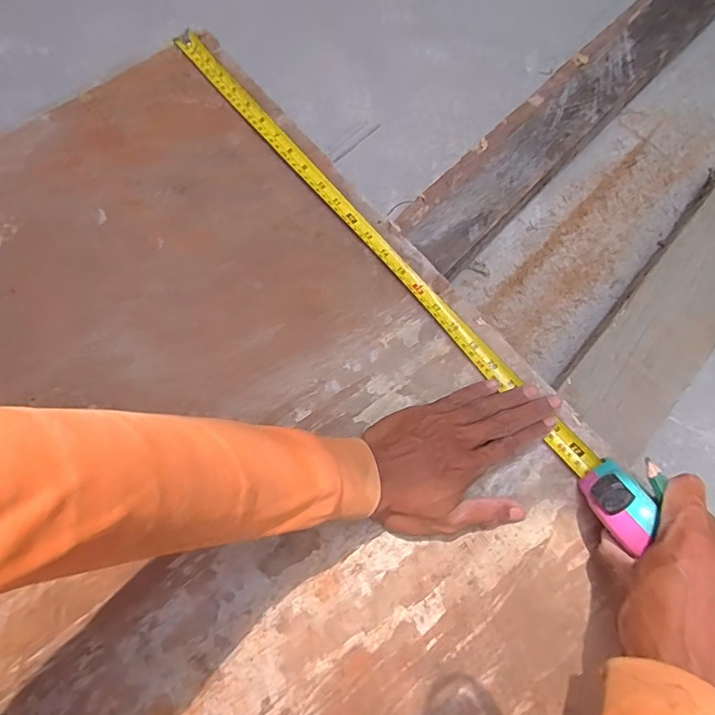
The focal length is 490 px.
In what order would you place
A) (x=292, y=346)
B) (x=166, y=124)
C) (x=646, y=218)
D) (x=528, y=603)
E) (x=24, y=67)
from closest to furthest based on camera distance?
(x=528, y=603) < (x=292, y=346) < (x=166, y=124) < (x=646, y=218) < (x=24, y=67)

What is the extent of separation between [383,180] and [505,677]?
502 millimetres

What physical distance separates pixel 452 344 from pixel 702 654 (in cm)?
27.1

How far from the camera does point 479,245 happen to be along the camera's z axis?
19.86 inches

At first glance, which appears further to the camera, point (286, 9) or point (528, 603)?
point (286, 9)

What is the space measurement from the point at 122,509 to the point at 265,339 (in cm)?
25.2

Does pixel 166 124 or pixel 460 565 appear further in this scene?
pixel 166 124

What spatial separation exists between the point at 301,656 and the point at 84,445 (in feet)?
0.868

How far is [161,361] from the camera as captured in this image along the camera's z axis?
442mm

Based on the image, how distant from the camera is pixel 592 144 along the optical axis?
0.596 m

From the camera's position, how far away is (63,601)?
38.0 centimetres

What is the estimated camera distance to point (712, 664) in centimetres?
25.9

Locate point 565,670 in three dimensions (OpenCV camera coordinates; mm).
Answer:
(158, 238, 373)

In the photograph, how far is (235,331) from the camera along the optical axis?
0.450 m

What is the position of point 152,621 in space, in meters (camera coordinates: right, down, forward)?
(-0.158, 0.203, 0.380)

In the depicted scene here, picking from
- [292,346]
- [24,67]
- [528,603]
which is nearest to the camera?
[528,603]

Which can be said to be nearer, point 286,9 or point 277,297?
point 277,297

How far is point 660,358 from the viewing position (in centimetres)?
45.7

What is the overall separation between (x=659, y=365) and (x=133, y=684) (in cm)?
51.4

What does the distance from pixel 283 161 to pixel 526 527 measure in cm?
41.7

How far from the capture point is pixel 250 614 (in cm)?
38.0

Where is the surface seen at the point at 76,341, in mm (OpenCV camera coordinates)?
(-255, -14, 444)

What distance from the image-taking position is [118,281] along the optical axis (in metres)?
0.466
